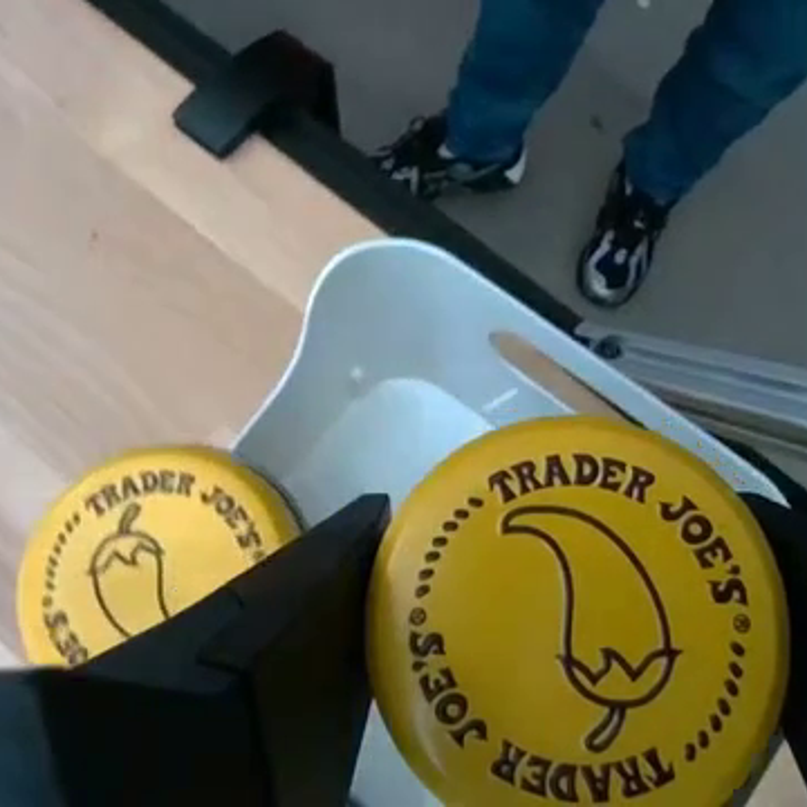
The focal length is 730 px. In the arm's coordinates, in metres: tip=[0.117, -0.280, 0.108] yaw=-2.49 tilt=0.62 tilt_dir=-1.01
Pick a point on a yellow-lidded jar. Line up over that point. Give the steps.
Yellow-lidded jar: pixel (577, 610)
Where the gripper would land: (554, 537)
Gap right in the image ≈ -0.002 m
Gap up in the image ≈ -0.011 m
Image right, in the arm's axes = (cos(yaw), sin(yaw)) = (cos(-2.49), sin(-2.49)) = (-0.795, -0.606)
Image up, in the arm's axes = (-sin(yaw), cos(yaw)) = (0.606, -0.795)
Move = gap right × image right + gap up × image up = -0.002 × (-0.795, -0.606) + (-0.011) × (0.606, -0.795) = (-0.005, 0.010) m
Target = tip + move = (0.117, -0.280) + (-0.005, 0.010) = (0.112, -0.270) m
Length of the move = √((-0.005)² + 0.010²) = 0.011 m
Already lined up (within 0.02 m)? 0.011 < 0.02, so yes
